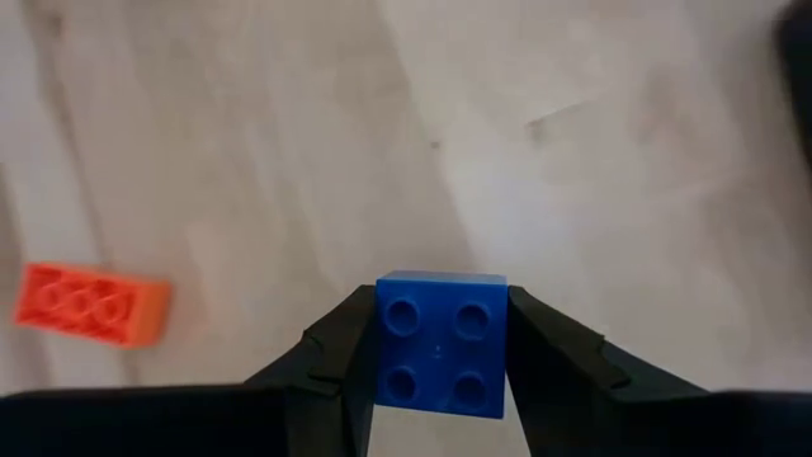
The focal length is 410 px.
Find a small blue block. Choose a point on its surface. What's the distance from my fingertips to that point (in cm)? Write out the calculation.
Where the fingertips would meet: pixel (449, 301), depth ~ 10.9 cm
Small blue block: pixel (442, 343), depth ~ 9.7 cm
Forward = object depth - fingertip depth = 9.7 - 10.9 = -1.2 cm
Right of the fingertips ~ -0.3 cm
Down from the fingertips ~ 0.8 cm
Straight-line distance = sqrt(forward**2 + right**2 + down**2) = sqrt((-1.2)**2 + (-0.3)**2 + 0.8**2) = 1.5 cm
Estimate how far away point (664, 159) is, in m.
0.201
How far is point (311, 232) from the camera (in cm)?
21.5
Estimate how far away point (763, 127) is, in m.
0.197
